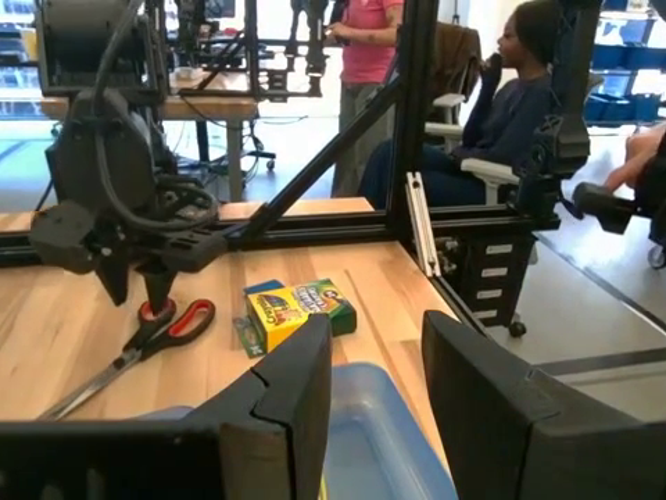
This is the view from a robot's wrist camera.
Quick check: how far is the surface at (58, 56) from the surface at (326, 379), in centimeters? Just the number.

35.8

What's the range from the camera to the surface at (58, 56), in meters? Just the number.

0.332

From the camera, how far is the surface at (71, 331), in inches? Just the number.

18.5

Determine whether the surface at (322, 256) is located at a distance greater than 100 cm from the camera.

no

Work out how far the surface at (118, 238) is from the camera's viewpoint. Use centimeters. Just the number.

37.6

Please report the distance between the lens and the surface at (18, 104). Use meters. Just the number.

3.597

